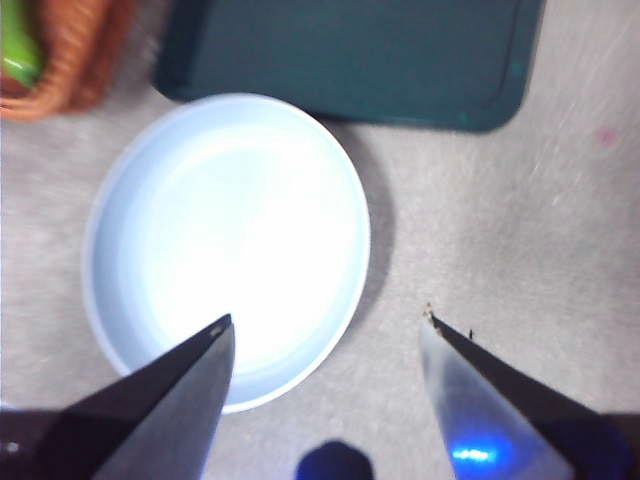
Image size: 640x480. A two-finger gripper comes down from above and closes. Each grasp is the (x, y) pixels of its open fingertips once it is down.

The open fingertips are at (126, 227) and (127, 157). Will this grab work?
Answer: No

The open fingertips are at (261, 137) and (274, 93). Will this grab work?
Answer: Yes

